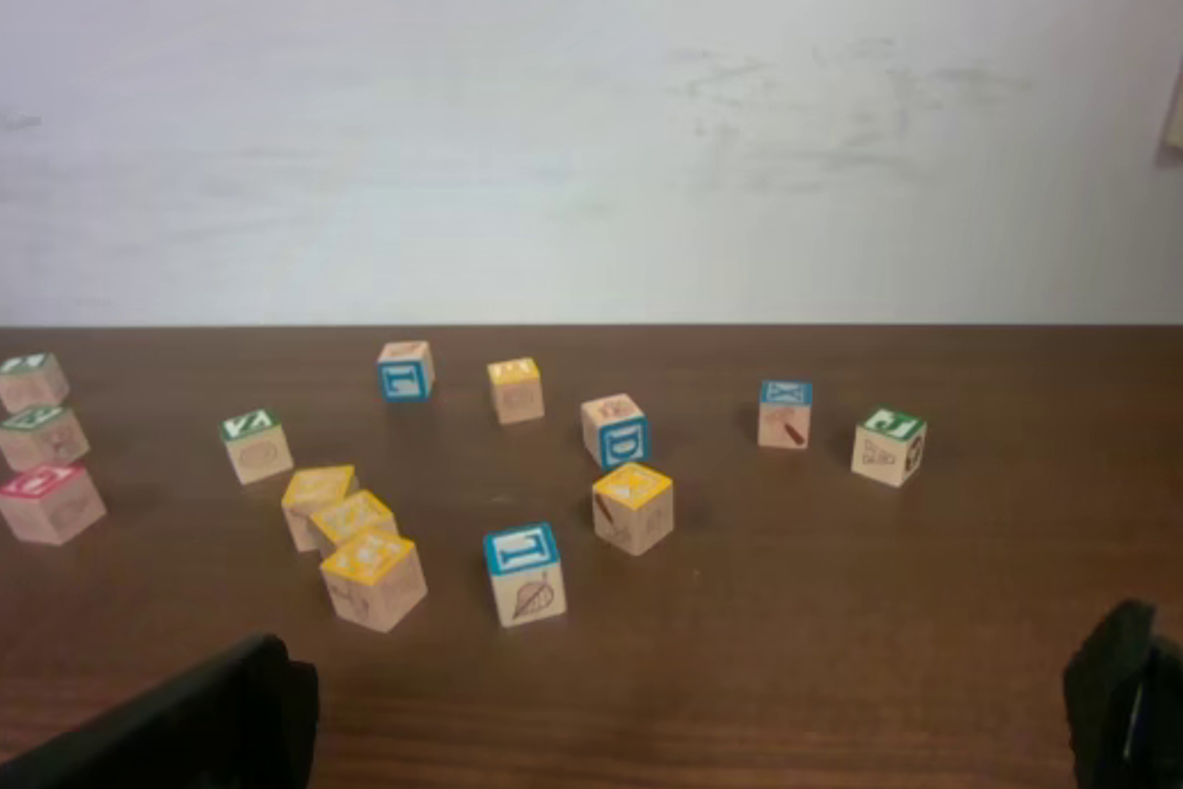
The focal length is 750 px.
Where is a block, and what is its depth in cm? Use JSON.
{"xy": [49, 501], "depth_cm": 38.3}
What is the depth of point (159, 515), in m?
0.411
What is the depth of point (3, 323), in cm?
65.9
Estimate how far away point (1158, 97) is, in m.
0.525
